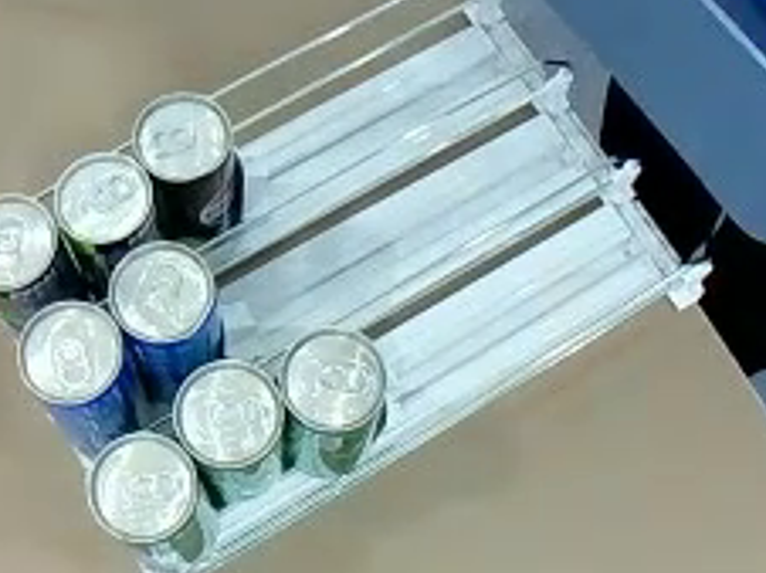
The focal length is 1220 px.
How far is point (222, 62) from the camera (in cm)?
78.5
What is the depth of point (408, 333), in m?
0.73
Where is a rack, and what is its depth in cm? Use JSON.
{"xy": [438, 208], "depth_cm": 75.5}
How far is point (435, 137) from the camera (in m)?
0.77
